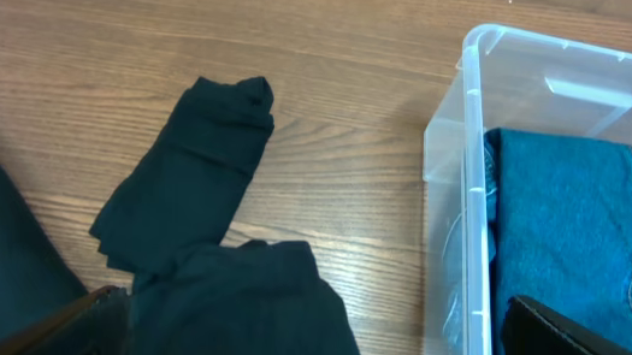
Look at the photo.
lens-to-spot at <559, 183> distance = 35 cm.
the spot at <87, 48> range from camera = 42 cm.
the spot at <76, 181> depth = 36 cm.
